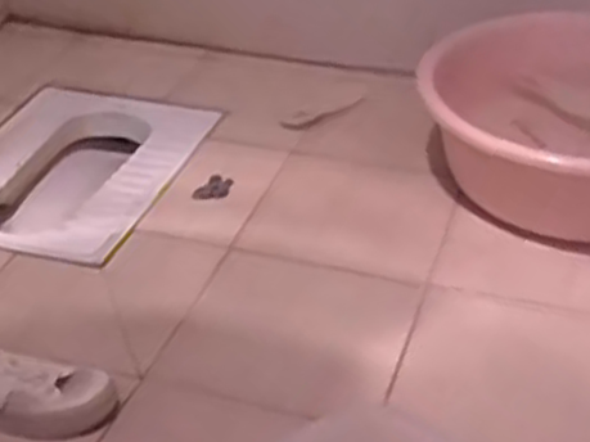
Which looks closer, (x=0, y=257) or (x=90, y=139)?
(x=0, y=257)

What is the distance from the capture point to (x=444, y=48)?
1719mm

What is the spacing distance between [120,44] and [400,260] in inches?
34.55

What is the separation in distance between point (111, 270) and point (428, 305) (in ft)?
1.481

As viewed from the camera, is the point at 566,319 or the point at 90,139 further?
the point at 90,139

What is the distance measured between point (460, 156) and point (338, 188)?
199mm

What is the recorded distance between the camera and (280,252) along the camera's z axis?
1.424 metres

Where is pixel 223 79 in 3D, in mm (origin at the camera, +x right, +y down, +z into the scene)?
(-139, -275, 1885)

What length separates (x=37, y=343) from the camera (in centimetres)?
126.3

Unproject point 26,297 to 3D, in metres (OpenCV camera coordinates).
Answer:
(-0.369, 0.105, 1.341)

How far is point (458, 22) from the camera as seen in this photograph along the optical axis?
7.155 feet

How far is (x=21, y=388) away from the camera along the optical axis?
1.123 meters

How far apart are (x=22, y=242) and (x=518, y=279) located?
2.429ft

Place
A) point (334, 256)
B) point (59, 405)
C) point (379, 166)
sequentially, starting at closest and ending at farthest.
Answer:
point (59, 405), point (334, 256), point (379, 166)

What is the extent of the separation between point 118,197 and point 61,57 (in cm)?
53.4

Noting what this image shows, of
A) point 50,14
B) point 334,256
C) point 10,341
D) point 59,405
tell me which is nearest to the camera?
point 59,405

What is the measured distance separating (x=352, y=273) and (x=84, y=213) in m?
0.446

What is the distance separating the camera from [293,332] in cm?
127.2

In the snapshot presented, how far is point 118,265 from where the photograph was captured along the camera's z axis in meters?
1.402

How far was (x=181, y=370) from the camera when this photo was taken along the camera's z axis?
1206 millimetres

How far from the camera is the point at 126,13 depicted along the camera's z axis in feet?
7.300

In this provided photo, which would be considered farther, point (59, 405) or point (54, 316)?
point (54, 316)

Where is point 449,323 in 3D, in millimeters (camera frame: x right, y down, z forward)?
(203, 135, 1283)
